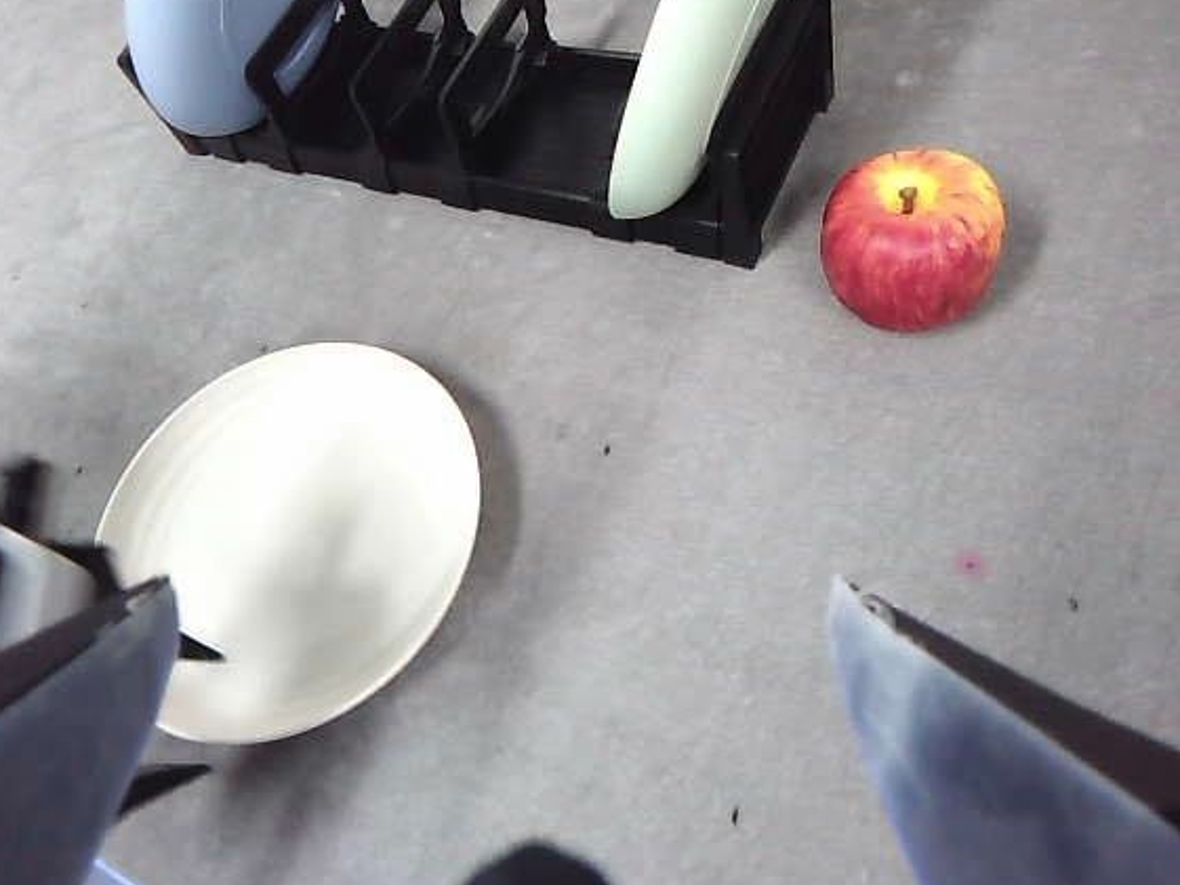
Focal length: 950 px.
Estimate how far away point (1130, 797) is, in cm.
8.0
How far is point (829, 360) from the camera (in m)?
0.430
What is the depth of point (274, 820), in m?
0.402
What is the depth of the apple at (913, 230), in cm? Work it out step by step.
True size ≈ 7.5 cm
Endpoints: (913, 150), (913, 331)
Apparent size = 331 - 150 = 181 px
Distance = focal length · true size / apparent size = 950 · 7.5 / 181 = 39.4 cm
